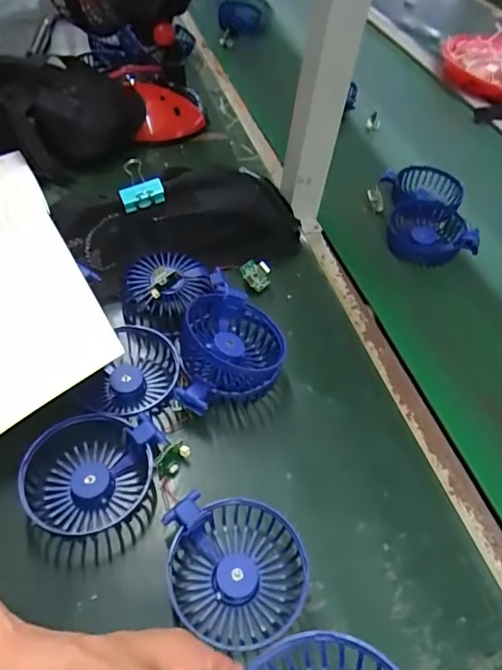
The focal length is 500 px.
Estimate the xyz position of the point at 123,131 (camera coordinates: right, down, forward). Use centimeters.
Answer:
(-16.3, -26.1, 64.2)

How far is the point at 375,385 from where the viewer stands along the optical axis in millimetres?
448

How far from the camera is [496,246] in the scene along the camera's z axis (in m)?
1.012

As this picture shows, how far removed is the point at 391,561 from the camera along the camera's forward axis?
0.356m

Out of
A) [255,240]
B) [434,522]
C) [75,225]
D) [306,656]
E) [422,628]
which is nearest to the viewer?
[306,656]

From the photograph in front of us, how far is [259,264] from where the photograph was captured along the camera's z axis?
1.666ft

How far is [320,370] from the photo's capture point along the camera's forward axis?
18.10 inches

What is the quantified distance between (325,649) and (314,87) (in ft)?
1.491

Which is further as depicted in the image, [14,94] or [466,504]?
[14,94]

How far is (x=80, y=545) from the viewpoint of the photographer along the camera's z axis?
0.343 metres

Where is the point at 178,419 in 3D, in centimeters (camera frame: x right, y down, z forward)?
(-6.2, 7.1, 42.4)

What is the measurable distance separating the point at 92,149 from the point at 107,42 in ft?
0.718

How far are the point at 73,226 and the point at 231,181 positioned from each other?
6.46 inches

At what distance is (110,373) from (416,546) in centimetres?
27.8

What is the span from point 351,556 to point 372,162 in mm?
644

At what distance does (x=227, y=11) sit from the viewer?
86.7cm

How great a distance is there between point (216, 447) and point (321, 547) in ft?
0.370

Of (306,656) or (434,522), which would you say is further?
(434,522)

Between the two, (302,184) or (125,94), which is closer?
(302,184)

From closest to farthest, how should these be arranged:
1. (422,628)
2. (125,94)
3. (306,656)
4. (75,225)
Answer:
(306,656)
(422,628)
(75,225)
(125,94)

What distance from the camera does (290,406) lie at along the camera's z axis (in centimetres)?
43.9

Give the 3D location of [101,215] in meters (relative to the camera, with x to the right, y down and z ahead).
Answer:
(-0.145, -0.117, 0.487)

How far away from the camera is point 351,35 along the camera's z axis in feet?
1.469
